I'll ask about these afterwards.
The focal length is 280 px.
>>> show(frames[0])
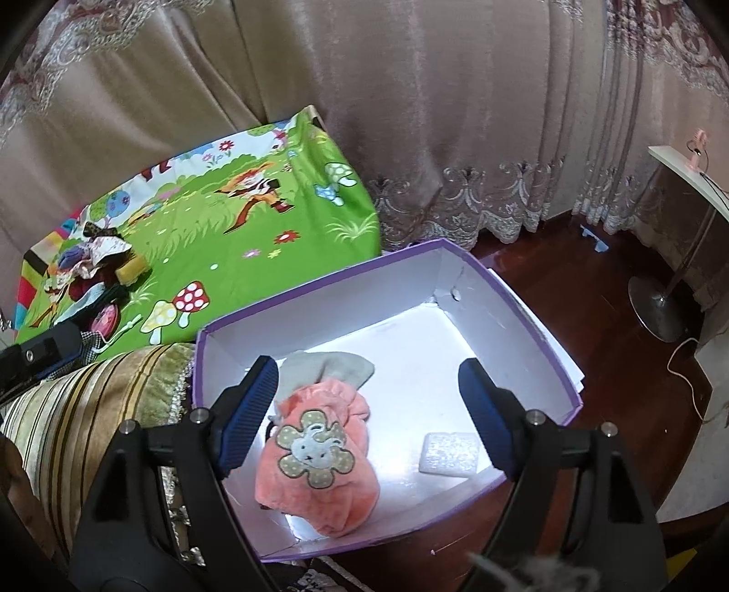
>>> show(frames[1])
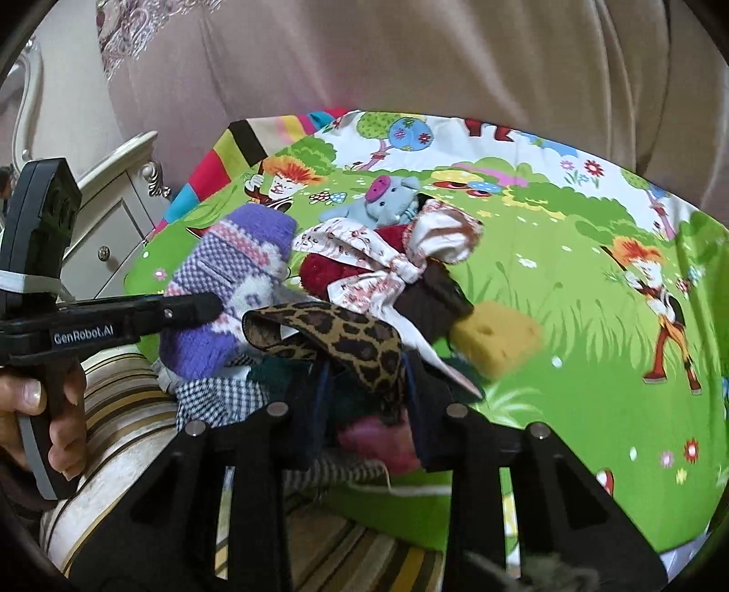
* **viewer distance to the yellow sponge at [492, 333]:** 185 mm
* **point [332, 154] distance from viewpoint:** 545 mm
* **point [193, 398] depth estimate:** 135 mm
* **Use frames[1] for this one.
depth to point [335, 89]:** 535 mm
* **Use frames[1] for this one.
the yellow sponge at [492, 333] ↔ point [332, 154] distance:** 501 mm
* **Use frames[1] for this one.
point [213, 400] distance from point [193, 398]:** 16 mm
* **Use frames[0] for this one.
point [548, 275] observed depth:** 1067 mm
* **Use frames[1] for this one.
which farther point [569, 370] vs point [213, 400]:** point [569, 370]
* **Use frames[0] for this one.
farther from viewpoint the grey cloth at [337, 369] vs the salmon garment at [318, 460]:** the grey cloth
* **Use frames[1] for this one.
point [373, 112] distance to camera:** 555 mm
